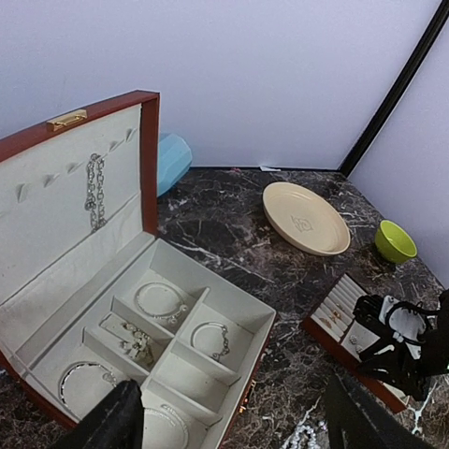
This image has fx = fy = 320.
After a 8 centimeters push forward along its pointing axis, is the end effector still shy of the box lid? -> yep
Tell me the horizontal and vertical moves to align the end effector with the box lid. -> left: 14.4 centimeters, up: 1.1 centimeters
